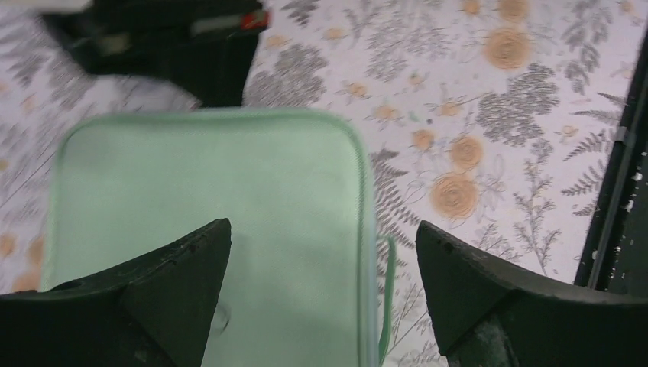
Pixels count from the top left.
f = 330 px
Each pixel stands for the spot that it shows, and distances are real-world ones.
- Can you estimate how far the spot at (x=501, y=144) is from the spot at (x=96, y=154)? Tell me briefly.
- 32.1 centimeters or so.
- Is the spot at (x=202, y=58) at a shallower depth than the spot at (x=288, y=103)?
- yes
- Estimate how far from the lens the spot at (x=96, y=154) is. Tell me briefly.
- Maybe 22.2 centimeters.
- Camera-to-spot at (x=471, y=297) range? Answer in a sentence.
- The spot at (x=471, y=297) sits about 9.1 centimeters away.
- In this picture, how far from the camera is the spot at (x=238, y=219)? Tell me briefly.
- Close to 20.7 centimeters.
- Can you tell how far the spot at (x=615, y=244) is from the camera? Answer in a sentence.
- It's roughly 27.1 centimeters from the lens.
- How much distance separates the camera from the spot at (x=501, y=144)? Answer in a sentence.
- It's roughly 29.1 centimeters from the lens.
